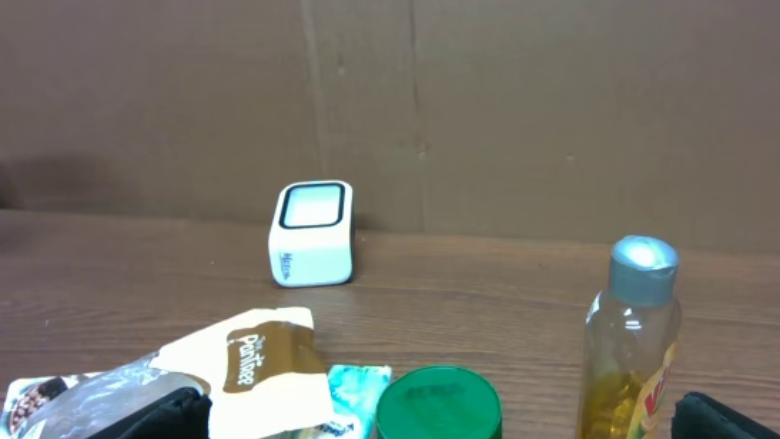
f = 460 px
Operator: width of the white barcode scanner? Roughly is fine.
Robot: 0.09 m wide.
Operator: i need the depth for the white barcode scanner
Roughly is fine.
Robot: Looks like 0.51 m.
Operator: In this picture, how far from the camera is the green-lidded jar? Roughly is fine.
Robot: It's roughly 0.22 m from the lens.
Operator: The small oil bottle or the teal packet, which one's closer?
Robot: The small oil bottle is nearer.
